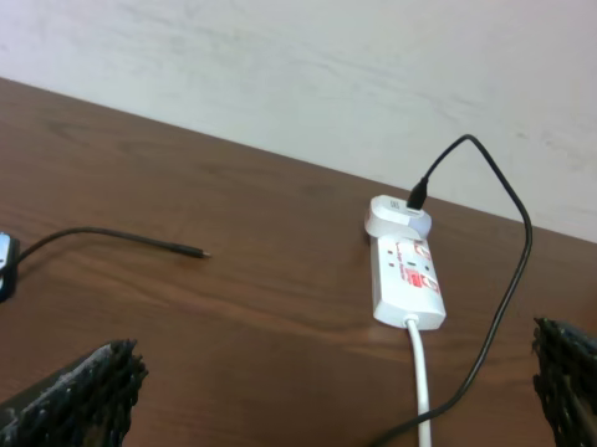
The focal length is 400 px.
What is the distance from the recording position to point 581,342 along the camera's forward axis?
0.076 m

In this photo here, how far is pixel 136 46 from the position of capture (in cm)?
55.8

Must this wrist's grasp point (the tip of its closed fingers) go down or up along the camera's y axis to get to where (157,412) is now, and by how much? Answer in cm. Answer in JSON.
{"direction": "down", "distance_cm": 7.9}

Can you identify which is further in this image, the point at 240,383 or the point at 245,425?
the point at 240,383

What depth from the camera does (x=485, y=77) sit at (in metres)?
0.531

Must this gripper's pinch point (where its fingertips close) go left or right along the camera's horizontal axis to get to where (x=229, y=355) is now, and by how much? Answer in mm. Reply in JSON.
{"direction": "left", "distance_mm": 54}

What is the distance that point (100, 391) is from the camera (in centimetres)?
8.9

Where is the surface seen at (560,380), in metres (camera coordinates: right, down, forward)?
(0.053, 0.032, 0.078)

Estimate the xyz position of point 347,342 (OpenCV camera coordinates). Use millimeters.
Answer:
(40, 96, 325)

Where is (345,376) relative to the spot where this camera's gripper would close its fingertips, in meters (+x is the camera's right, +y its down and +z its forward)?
(0.029, 0.079, 0.202)

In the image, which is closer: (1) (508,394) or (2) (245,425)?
(2) (245,425)

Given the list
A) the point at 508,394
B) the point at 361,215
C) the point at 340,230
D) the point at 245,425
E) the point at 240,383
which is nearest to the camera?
the point at 245,425

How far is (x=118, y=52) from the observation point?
56.4 centimetres

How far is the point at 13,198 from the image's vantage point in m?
0.382

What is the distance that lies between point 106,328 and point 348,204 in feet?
1.077

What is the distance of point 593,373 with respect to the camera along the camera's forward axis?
0.070m

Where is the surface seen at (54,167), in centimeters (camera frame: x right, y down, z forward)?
(-25.8, -6.0, 44.2)

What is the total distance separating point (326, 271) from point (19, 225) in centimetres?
27.1

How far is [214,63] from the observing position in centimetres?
55.9

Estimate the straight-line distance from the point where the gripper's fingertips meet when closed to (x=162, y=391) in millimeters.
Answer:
199

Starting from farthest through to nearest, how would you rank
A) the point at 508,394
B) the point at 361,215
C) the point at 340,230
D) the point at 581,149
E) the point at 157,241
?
the point at 581,149
the point at 361,215
the point at 340,230
the point at 157,241
the point at 508,394

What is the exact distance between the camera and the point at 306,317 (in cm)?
33.9

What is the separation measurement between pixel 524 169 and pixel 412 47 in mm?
253

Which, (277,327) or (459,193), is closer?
(277,327)

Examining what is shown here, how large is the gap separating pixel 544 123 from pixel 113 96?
2.037 feet

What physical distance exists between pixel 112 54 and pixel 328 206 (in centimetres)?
36.6

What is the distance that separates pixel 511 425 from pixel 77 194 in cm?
43.5
